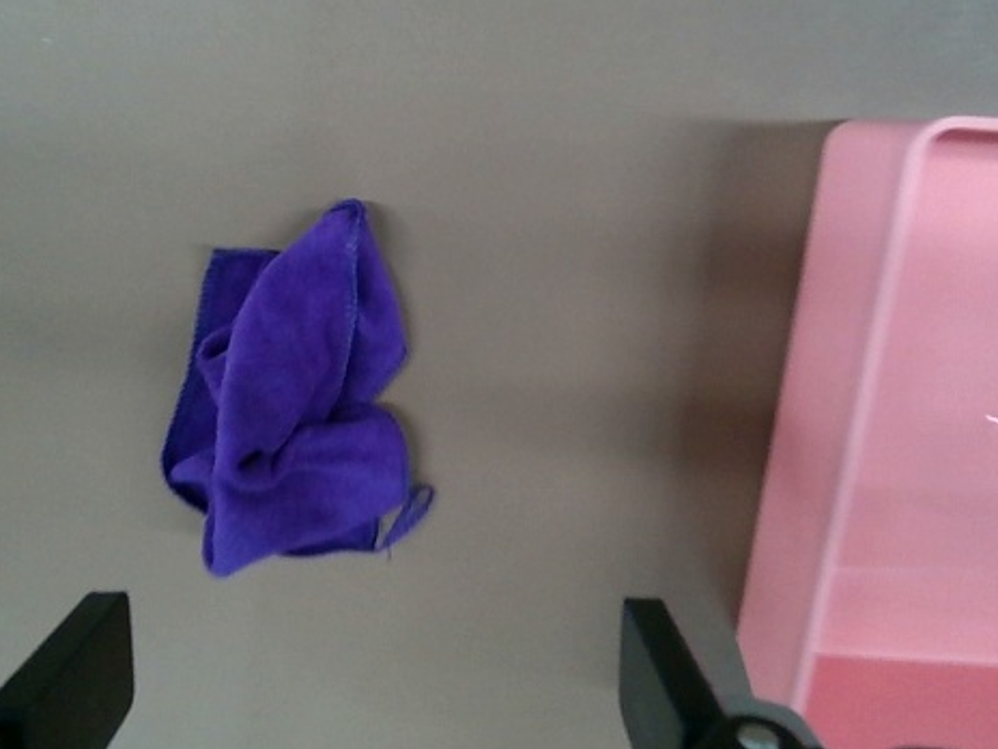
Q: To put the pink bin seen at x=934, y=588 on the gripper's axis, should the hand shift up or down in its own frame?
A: down
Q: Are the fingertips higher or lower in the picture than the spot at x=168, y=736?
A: higher
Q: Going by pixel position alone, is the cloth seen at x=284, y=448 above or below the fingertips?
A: above
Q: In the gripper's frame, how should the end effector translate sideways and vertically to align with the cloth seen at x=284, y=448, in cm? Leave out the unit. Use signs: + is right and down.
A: [-6.2, 3.4]
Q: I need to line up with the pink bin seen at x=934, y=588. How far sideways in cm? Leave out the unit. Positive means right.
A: 29.0
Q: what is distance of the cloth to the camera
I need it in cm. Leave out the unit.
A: 40.3
